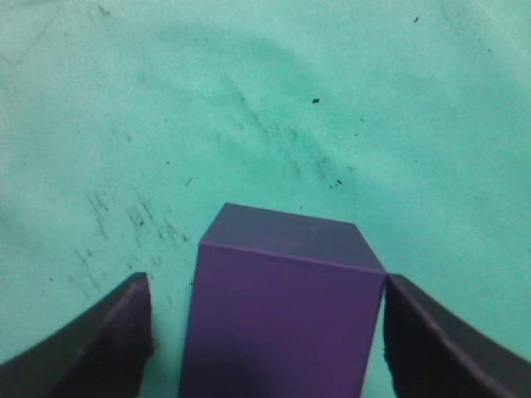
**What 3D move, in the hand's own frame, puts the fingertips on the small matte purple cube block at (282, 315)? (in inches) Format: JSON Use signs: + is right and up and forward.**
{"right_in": 0.2, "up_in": -0.4, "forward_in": -0.3}

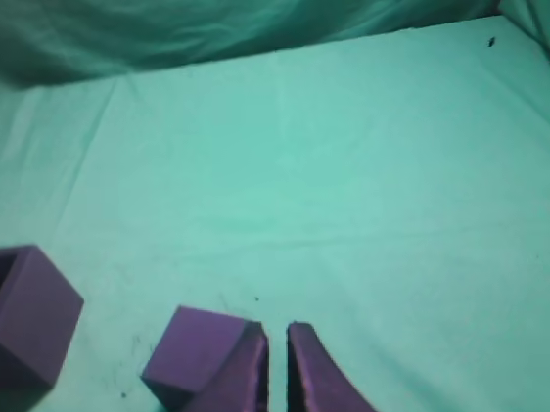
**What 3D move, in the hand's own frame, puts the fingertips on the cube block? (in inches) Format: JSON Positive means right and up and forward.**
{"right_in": -1.8, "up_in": -5.0, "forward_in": 5.6}

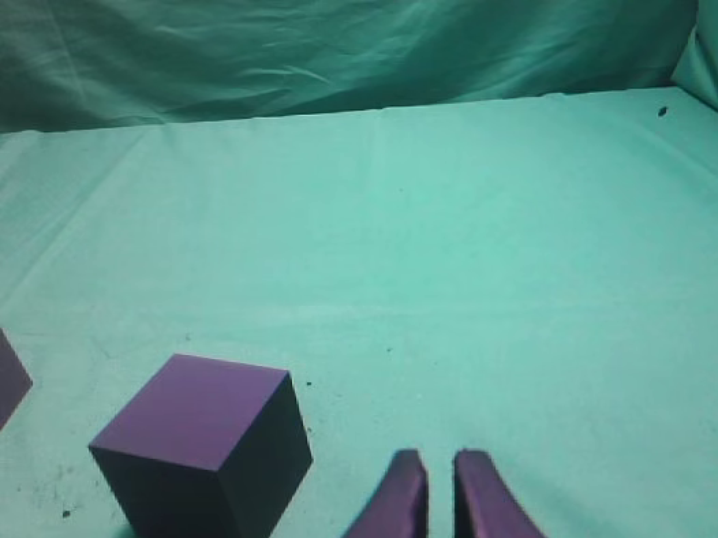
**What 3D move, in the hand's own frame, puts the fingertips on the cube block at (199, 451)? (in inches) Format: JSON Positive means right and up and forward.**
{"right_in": -3.2, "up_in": -2.9, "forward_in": 3.9}

